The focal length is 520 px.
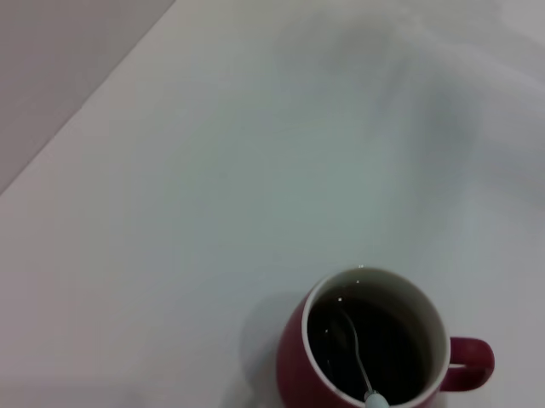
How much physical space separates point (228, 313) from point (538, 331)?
0.222 meters

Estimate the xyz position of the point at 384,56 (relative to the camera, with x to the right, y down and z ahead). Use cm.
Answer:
(11.9, -15.2, 52.9)

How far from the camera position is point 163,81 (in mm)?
483

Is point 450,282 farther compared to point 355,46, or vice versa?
point 355,46

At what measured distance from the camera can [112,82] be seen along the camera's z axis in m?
0.475

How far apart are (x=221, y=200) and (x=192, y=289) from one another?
0.263ft

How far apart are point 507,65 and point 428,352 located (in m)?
0.366

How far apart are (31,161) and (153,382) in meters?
0.208

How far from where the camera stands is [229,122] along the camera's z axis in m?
0.461

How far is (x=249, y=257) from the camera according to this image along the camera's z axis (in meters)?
0.387

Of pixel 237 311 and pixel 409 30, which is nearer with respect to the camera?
pixel 237 311

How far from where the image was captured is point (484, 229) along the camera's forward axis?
0.420 metres

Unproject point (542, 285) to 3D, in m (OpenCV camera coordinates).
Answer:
(0.209, 0.060, 0.397)

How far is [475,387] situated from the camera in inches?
12.04

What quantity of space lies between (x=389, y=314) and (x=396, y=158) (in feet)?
0.577

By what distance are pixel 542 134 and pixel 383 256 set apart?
0.216 metres

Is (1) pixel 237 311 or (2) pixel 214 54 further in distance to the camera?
(2) pixel 214 54

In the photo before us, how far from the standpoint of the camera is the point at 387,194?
432 mm

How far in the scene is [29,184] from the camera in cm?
40.7

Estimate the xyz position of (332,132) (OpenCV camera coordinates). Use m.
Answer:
(0.059, -0.067, 0.465)

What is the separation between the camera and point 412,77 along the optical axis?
20.25 inches
